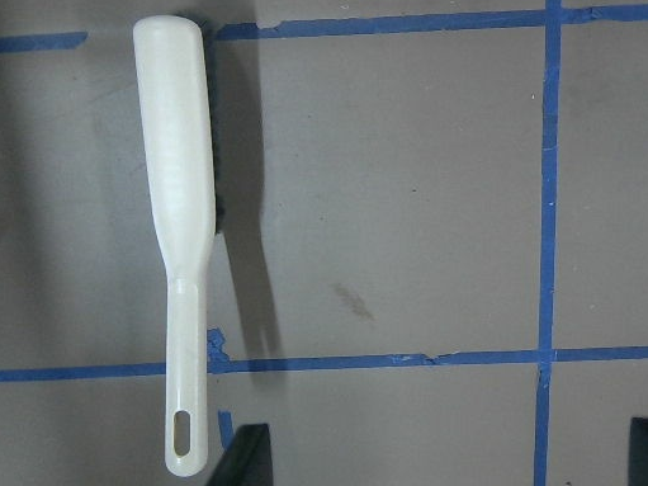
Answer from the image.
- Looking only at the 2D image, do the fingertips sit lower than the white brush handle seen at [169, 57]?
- Yes.
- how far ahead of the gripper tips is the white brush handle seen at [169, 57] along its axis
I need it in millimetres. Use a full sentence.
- Along the tool axis, the white brush handle seen at [169, 57] sits beyond the tool tip by 189 mm.
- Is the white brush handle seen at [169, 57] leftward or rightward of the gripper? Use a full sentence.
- In the photo, the white brush handle seen at [169, 57] is found to the left of the gripper.
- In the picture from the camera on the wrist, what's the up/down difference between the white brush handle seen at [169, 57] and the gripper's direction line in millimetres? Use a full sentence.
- To line the gripper up with the white brush handle seen at [169, 57] in its own frame, it must move 131 mm up.
